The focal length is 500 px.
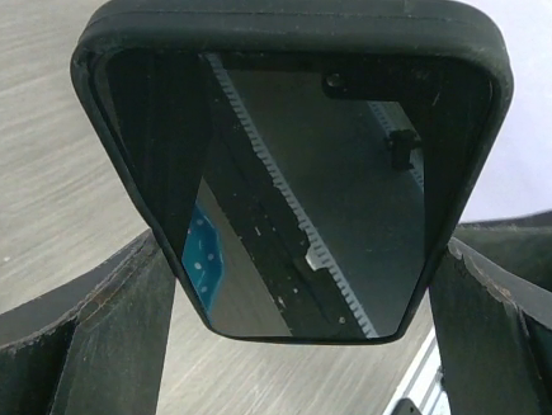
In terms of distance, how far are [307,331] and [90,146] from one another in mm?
361

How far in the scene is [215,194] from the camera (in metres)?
0.114

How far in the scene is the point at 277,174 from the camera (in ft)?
0.348

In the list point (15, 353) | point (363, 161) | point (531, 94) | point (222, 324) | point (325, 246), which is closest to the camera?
point (15, 353)

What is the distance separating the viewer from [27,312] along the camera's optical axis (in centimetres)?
8.9

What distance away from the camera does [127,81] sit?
85 millimetres

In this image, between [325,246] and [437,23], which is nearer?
[437,23]

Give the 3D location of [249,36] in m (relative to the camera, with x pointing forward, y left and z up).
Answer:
(0.076, 0.004, 0.026)

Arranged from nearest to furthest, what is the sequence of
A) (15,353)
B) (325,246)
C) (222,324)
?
1. (15,353)
2. (325,246)
3. (222,324)

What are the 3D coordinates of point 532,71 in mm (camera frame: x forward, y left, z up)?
(539, -293, 155)

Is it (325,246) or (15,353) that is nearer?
(15,353)

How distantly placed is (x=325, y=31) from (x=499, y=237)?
14.5 cm

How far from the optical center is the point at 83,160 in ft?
1.541

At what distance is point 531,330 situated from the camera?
0.256 feet

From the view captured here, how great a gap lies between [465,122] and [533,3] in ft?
1.732

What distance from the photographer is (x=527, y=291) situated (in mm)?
94

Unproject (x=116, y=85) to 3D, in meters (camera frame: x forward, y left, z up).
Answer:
(0.085, 0.027, 0.021)

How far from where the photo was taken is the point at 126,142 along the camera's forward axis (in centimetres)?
9.8

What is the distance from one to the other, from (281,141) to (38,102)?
0.432 metres

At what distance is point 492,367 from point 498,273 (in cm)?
2.0

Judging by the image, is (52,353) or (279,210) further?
(279,210)

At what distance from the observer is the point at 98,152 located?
48.1cm
